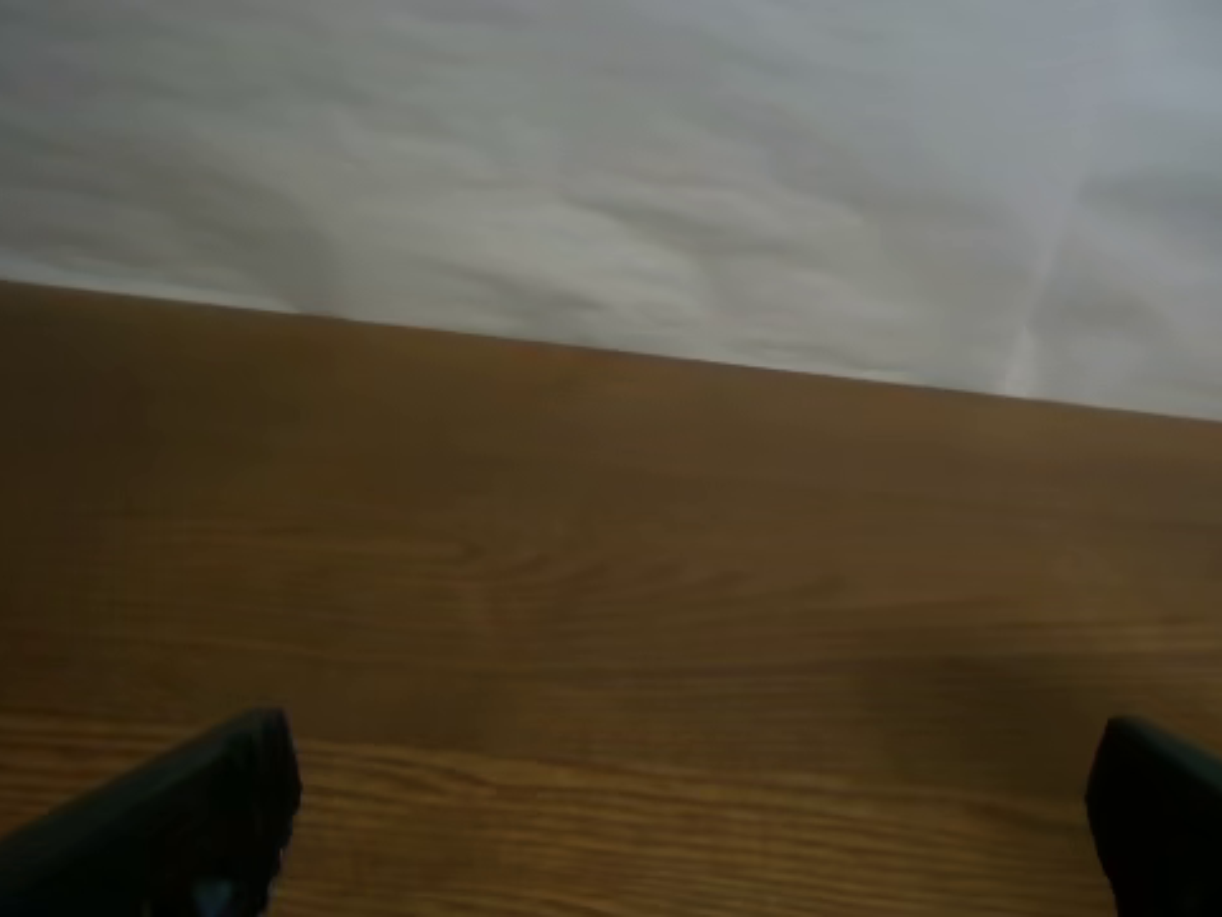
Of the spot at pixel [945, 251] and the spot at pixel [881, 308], the spot at pixel [881, 308] is lower.
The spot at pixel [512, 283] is 1.8 in above the table.
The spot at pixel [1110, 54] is 9.8 in above the table.
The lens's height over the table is 10.1 in.
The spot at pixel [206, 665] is 0.0 in above the table.
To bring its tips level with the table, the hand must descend 7.0 in.
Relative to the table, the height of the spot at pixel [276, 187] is 3.9 in.
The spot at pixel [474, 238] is 3.0 in above the table.
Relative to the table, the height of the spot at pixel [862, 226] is 4.7 in.
